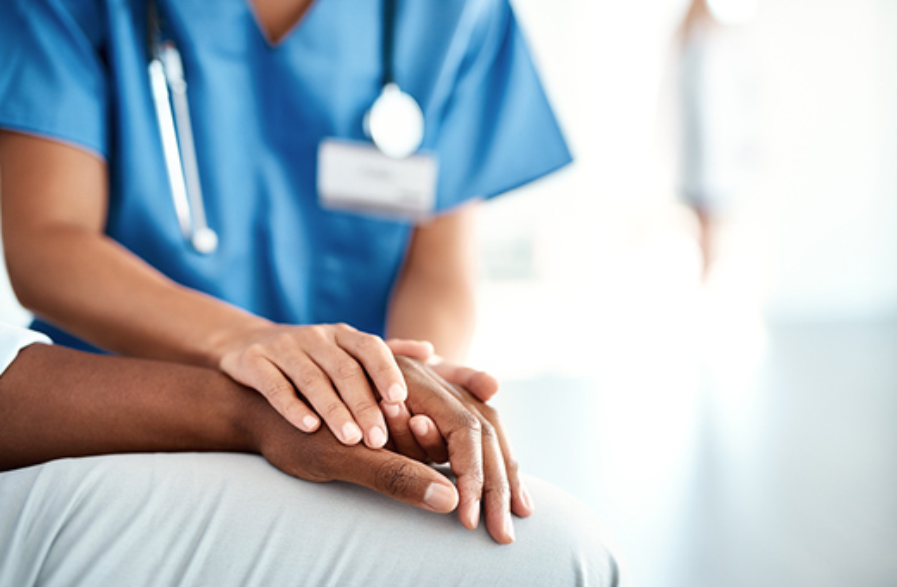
the stethoscope chest piece grip opening = 50 millimeters
the stethoscope chest piece camera depth = 740 millimeters
the white id badge distance to camera = 749 millimeters
the white id badge real-world length = 80 millimeters
